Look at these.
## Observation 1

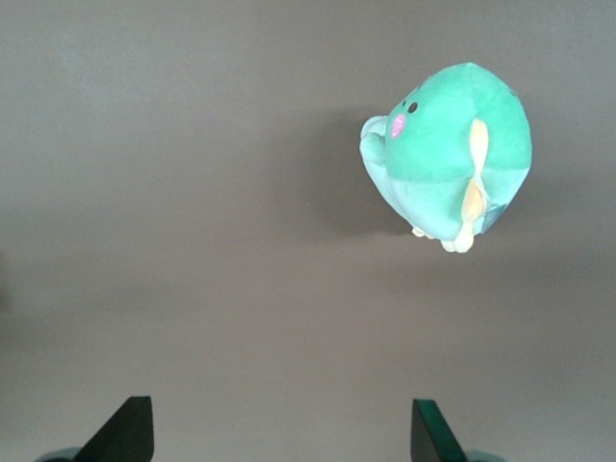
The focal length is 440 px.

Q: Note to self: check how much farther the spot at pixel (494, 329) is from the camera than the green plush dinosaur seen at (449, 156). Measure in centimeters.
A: 21.5 cm
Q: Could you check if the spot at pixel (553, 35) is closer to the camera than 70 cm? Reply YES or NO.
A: YES
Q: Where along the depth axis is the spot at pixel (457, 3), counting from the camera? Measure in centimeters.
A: 43.1 cm
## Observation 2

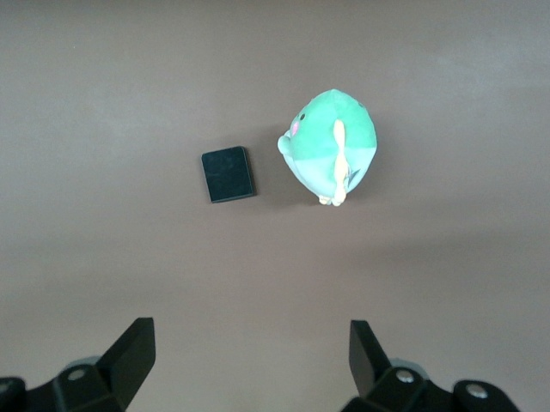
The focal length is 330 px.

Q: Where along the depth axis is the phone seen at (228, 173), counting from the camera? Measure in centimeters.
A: 54.7 cm
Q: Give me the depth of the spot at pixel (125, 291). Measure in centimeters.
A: 59.7 cm
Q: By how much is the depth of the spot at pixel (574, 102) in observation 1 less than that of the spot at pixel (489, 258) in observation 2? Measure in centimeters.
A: 11.9 cm
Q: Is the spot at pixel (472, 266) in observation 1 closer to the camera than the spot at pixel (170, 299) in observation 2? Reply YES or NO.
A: YES
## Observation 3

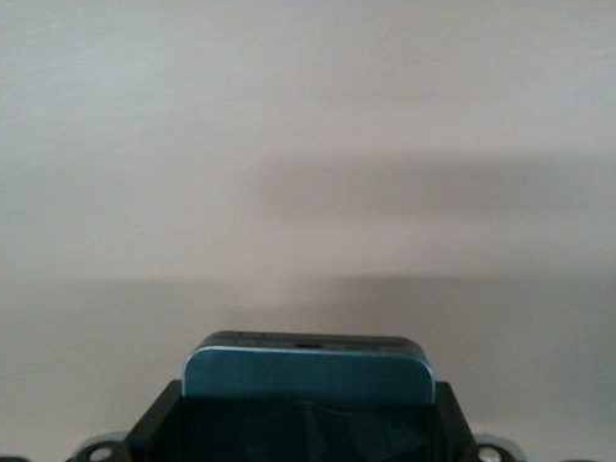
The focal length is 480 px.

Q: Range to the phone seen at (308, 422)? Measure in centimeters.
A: 13.8 cm
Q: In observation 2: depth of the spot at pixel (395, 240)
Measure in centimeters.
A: 56.7 cm
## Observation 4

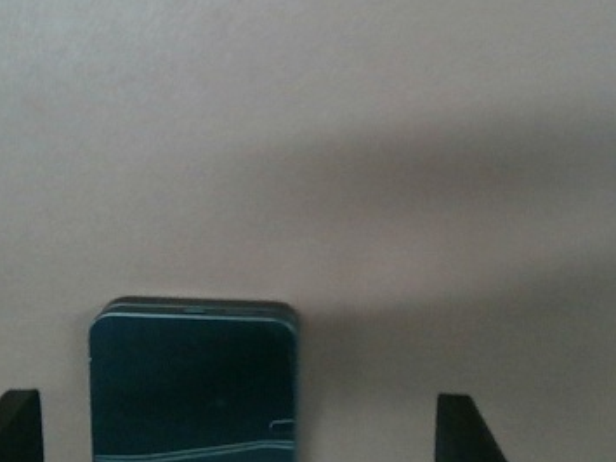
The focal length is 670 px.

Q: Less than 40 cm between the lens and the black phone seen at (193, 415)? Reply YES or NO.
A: YES
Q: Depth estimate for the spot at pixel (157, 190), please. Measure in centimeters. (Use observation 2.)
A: 56.6 cm
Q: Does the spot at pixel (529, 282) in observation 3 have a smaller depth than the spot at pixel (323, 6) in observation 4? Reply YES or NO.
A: NO
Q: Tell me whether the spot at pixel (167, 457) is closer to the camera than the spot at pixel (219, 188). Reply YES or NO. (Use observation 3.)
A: YES
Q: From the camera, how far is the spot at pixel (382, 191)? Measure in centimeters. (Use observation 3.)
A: 24.9 cm
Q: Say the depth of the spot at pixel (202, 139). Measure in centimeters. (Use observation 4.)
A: 23.0 cm
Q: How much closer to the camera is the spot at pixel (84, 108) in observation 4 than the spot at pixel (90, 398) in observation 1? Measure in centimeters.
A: 33.3 cm
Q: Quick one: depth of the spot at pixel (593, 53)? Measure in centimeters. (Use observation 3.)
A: 23.1 cm
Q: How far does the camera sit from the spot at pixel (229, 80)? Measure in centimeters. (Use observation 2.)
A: 53.3 cm
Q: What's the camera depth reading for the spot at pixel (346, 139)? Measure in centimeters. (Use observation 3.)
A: 24.5 cm
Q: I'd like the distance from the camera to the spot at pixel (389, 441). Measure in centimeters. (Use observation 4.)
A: 25.3 cm
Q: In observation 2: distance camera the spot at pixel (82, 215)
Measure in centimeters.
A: 57.6 cm
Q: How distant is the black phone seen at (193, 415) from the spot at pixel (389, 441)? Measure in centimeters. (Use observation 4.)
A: 7.2 cm
